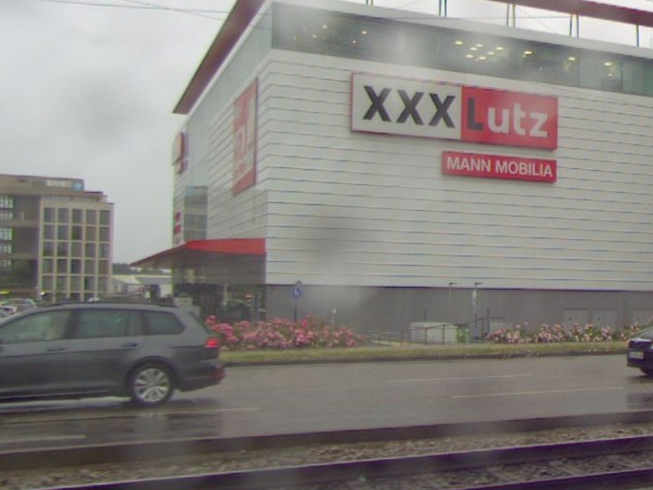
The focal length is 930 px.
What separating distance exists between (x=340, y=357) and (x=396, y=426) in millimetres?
14573

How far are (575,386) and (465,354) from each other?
425 inches

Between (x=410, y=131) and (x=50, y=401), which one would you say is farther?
(x=410, y=131)

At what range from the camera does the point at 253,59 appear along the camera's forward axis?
256ft

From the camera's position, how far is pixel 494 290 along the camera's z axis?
77.4 m

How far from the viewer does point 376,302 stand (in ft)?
246

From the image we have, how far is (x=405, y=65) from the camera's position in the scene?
2993 inches

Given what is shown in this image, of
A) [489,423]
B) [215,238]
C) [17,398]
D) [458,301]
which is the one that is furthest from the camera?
[458,301]

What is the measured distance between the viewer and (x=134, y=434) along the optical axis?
45.7 ft

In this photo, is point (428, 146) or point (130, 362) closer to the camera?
point (130, 362)

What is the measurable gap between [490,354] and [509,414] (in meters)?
15.5

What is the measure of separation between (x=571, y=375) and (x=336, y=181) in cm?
5842

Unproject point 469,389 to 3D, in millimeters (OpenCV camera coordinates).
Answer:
(2247, 2216, 14766)

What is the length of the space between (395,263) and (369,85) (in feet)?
44.4

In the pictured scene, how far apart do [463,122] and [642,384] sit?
63.3 meters

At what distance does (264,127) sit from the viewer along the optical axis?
73.3 metres

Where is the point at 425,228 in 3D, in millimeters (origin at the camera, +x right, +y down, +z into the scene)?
(8020, -1318, 75940)

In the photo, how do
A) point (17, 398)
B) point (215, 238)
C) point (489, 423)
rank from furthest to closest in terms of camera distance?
point (215, 238) → point (17, 398) → point (489, 423)

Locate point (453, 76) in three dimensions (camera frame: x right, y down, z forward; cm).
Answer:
(1043, -1335, 7700)

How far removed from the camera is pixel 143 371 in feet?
46.0

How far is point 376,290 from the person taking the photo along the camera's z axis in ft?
246

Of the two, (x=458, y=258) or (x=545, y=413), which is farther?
(x=458, y=258)

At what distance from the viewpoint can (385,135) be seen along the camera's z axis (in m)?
75.4
